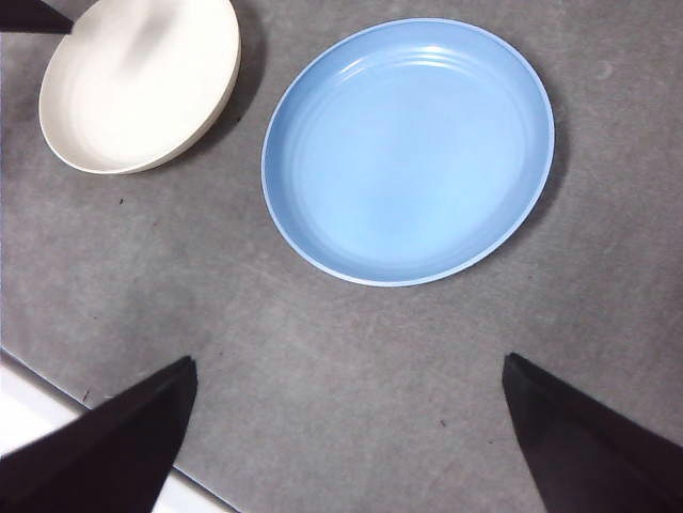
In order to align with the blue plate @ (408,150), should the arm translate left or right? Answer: For the blue plate @ (408,150), it's right.
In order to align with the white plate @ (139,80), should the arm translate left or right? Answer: For the white plate @ (139,80), it's left.
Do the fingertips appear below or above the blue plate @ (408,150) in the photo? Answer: The fingertips appear below the blue plate @ (408,150) in the photo.
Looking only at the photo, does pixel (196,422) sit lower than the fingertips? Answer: Yes.
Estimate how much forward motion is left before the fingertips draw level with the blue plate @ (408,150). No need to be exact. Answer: 25 centimetres in the pointing direction.
